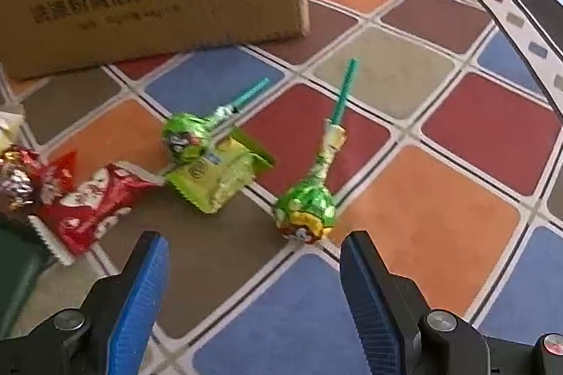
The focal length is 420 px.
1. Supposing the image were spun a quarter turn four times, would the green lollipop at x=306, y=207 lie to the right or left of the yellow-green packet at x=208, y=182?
Right
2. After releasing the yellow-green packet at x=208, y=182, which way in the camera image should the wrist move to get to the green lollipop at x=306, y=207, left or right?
Right
